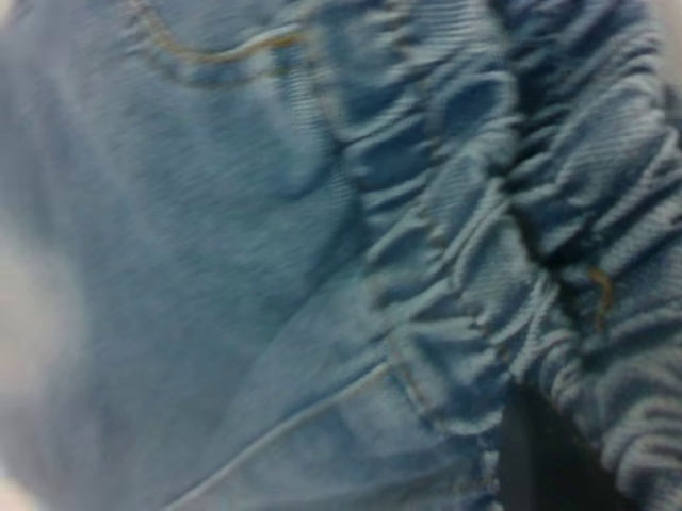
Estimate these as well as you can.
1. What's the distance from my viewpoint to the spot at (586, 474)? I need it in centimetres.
About 9.3 cm.
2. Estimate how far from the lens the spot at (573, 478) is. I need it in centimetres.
About 9.2 cm.
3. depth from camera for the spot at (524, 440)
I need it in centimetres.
About 11.0 cm.
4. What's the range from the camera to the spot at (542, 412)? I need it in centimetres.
About 11.2 cm.
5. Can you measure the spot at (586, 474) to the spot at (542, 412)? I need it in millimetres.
About 20 mm.
